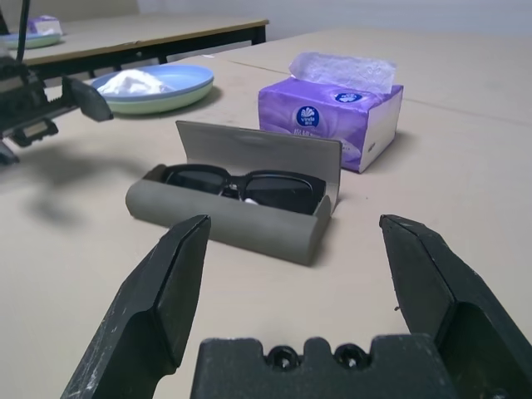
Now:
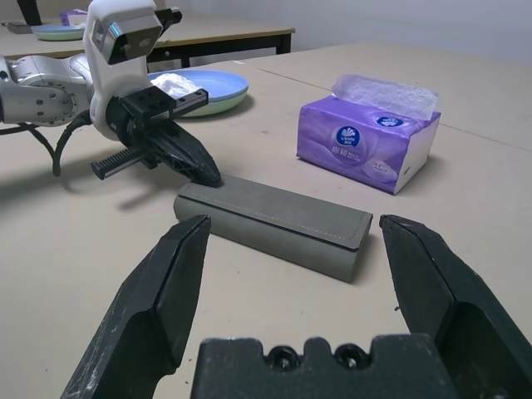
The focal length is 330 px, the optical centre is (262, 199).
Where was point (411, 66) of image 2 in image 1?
[384, 47]
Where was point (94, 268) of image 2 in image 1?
[38, 274]
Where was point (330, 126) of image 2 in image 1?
[290, 108]
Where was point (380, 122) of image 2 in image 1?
[338, 99]
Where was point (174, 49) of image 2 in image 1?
[147, 49]
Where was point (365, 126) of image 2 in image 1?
[323, 104]
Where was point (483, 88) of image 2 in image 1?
[455, 62]
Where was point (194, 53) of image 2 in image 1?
[169, 52]
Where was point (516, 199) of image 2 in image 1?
[485, 167]
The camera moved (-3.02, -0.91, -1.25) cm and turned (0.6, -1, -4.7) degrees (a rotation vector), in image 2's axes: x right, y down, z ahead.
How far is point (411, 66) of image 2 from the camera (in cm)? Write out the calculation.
Match in image 1: (384, 47)
Lens distortion: small
Without the rotation = (384, 47) rotated by (-0.6, 1, 4.7) degrees = (402, 61)
Shift in x = 402 - 411 = -9 px, too small to triangulate
Depth ≈ 84.6 cm
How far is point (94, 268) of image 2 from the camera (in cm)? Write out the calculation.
Match in image 1: (38, 274)
Lens distortion: small
Without the rotation = (38, 274) rotated by (-0.6, 1, 4.7) degrees = (40, 259)
Shift in x = 40 - 94 = -54 px
Pixels from centre = 40 - 262 = -222 px
Depth = (focal length × move right - pixels from centre × move ahead) / shift = (330 × (-3.02) - (-222) × (-1.25)) / (-54) = (-996.6 - 277.5) / (-54) = -1274.1 / (-54) = 23.6 cm
